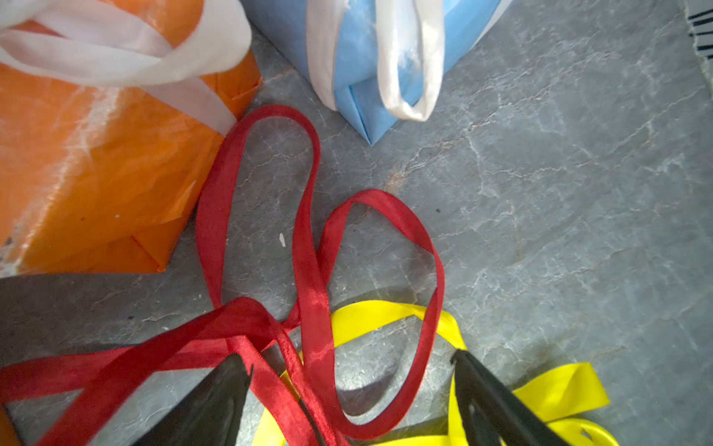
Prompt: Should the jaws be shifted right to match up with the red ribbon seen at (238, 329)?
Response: No.

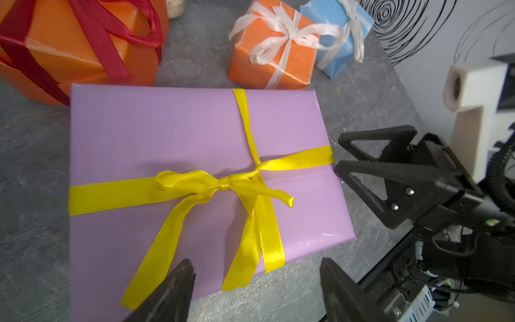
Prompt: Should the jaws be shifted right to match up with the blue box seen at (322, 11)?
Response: Yes.

